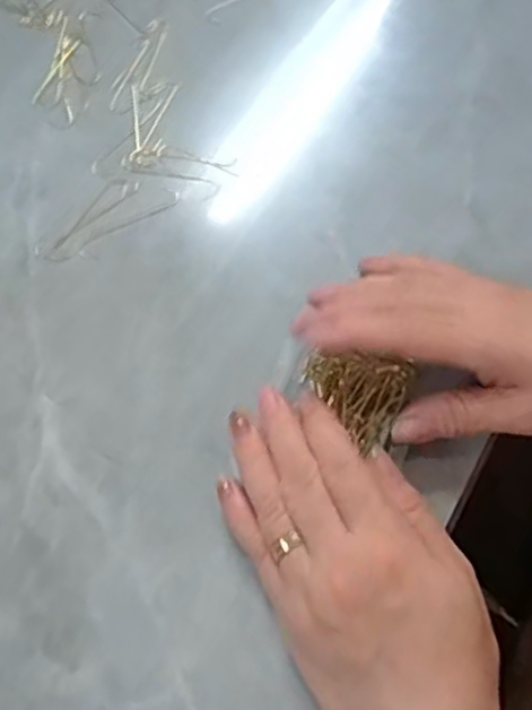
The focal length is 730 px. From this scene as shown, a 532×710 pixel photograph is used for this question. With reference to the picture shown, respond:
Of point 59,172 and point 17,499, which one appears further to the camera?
point 59,172

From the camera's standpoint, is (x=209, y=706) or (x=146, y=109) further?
(x=146, y=109)

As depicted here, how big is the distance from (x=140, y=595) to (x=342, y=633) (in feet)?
0.341

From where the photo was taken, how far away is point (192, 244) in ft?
1.359

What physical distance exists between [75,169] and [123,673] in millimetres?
270

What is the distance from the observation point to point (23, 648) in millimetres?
361

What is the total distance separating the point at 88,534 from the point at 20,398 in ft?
0.265

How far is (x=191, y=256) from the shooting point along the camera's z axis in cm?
41.2

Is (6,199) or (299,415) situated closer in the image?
(299,415)

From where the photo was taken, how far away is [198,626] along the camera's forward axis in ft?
1.169

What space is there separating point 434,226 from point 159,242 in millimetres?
157

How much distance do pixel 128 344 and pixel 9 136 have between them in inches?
6.56

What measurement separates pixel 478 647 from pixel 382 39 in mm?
349

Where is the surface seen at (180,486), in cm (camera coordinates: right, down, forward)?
(-4.1, 6.1, 37.6)

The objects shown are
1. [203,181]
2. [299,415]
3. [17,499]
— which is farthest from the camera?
[203,181]

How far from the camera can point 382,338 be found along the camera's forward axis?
31.6 centimetres

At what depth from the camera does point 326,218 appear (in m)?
0.410

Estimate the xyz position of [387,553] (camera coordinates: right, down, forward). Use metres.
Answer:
(0.050, 0.077, 0.306)

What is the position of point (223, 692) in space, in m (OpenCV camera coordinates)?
(-0.017, 0.141, 0.348)

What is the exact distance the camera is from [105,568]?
0.368 m

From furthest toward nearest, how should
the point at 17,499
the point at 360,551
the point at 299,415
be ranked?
the point at 17,499
the point at 299,415
the point at 360,551

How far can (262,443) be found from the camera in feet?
1.135

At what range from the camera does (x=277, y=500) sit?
0.331m
